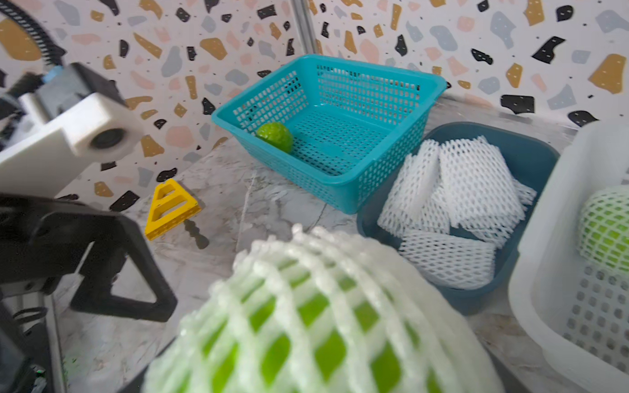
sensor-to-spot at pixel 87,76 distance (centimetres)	17.9
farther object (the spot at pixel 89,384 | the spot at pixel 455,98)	spot at pixel 455,98
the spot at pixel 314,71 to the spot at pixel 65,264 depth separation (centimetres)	42.3
